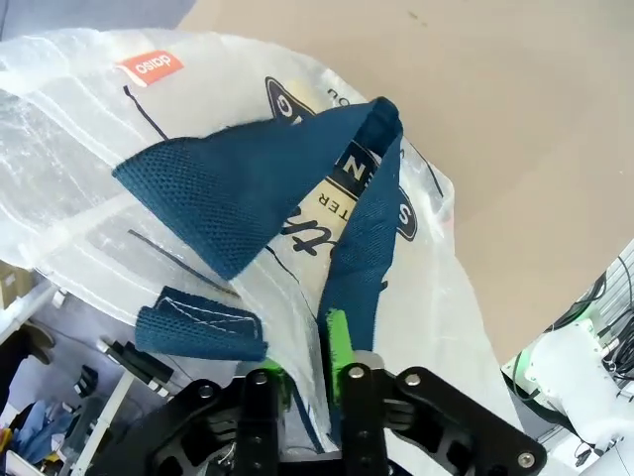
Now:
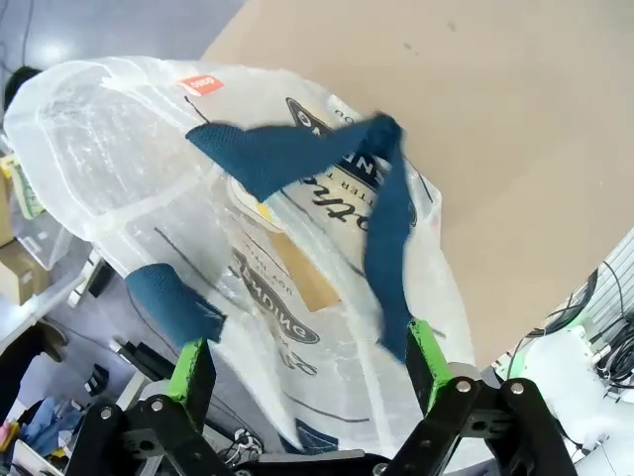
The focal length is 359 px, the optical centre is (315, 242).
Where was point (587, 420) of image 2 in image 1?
[599, 420]
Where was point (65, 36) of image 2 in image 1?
[40, 28]
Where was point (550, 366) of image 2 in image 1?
[558, 362]
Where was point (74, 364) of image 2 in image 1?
[63, 365]
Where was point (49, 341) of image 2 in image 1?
[35, 344]
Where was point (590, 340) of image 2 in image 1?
[599, 334]
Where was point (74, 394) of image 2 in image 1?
[65, 396]
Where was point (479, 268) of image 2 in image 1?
[493, 266]
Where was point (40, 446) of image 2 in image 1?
[32, 452]
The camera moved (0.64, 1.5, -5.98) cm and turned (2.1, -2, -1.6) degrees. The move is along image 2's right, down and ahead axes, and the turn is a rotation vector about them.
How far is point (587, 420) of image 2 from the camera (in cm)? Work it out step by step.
In image 1: (599, 420)
Lens distortion: too large to triangulate
Depth: about 43.4 cm
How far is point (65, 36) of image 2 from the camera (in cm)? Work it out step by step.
In image 1: (40, 28)
Lens distortion: too large to triangulate
Depth: about 112.2 cm
